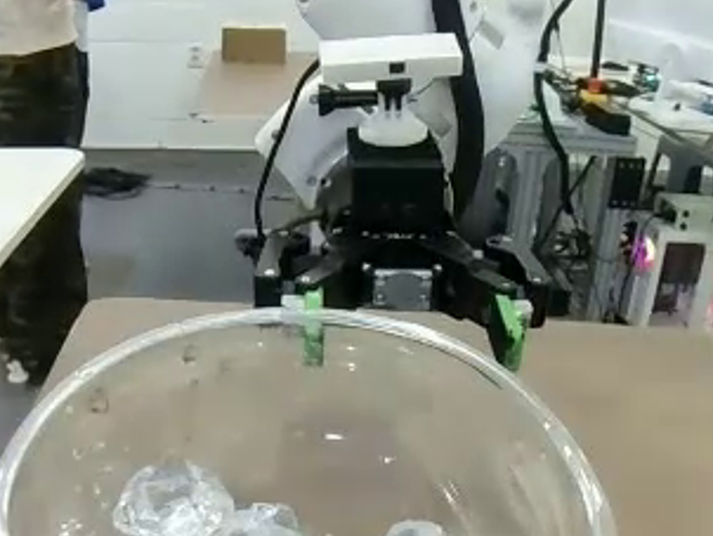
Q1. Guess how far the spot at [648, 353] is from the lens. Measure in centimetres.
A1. Roughly 73.7 cm

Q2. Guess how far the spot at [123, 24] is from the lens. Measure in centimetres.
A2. Roughly 387.2 cm

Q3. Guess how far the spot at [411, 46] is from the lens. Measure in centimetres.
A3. Roughly 45.0 cm

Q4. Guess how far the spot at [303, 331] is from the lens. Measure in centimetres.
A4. Roughly 15.9 cm

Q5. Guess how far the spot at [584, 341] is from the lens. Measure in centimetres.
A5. Roughly 75.1 cm

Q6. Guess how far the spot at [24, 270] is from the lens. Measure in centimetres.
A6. Roughly 208.9 cm

